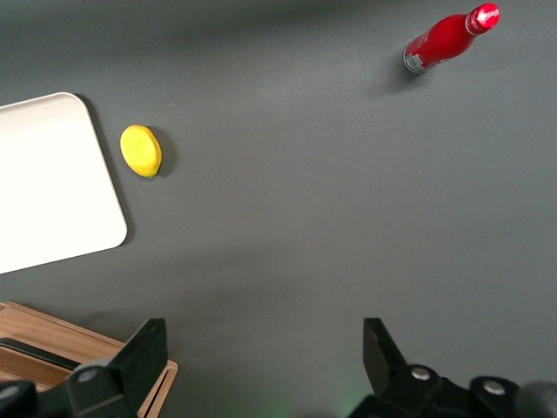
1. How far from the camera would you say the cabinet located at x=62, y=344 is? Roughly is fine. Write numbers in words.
fifty-seven centimetres
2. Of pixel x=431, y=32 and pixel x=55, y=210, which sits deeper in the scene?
pixel x=55, y=210
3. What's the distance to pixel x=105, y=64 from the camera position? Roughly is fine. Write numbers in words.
fifty-four centimetres
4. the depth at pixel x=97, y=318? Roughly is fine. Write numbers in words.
sixty-three centimetres
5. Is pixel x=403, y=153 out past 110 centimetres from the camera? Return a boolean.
false
